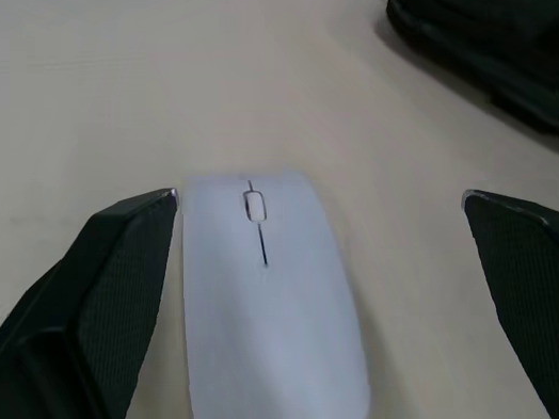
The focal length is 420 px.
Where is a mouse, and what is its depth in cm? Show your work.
Location: (269, 303)
Edges: (183, 304), (351, 293)
Size in the image = sqrt((351 - 183)**2 + (304 - 293)**2) = 168 px
Real size ~ 5.6 cm
Distance = focal length * real size / size in the image = 420 * 5.6 / 168 = 14.0 cm
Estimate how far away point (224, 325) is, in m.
0.133
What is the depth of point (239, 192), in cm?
17.2
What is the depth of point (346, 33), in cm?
30.4
